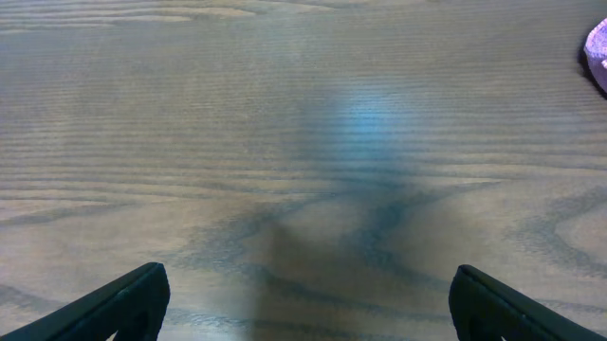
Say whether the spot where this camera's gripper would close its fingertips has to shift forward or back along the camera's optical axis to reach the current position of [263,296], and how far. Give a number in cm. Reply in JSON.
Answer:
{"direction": "forward", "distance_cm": 9.1}

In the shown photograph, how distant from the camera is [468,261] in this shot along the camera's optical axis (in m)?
0.187

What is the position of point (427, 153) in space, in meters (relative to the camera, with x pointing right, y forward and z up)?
(0.086, 0.219, 0.012)

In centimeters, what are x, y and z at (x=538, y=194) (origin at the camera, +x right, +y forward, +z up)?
(15.4, 20.2, -1.6)

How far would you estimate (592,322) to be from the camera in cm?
17.1

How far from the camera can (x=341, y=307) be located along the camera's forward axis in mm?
181

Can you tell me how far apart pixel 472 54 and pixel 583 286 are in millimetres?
183

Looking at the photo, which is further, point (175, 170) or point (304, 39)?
point (304, 39)

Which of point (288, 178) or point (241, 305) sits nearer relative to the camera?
point (241, 305)

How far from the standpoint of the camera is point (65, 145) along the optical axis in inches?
9.43

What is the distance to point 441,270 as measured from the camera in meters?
0.186

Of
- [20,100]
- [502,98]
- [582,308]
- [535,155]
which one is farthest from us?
[20,100]

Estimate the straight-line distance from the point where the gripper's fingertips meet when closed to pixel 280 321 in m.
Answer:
0.102

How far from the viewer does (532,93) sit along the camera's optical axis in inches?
9.25

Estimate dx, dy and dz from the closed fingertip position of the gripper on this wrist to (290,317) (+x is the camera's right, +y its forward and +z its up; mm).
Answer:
(-8, 85, -53)

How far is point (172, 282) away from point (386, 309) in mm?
132

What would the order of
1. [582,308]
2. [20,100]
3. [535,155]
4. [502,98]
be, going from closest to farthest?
1. [582,308]
2. [535,155]
3. [502,98]
4. [20,100]

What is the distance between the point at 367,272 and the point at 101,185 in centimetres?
19.7

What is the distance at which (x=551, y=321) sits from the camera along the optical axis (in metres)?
0.061

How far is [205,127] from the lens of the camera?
9.40 inches

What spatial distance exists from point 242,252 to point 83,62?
0.764 feet

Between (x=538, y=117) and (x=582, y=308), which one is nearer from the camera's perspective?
(x=582, y=308)

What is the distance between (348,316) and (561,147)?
0.189m

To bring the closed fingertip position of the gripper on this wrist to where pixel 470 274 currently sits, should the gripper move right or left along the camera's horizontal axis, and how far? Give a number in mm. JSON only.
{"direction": "right", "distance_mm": 47}

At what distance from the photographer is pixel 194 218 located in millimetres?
209

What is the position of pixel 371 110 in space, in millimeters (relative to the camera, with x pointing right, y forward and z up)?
(50, 237, 47)

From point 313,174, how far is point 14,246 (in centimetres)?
21.0
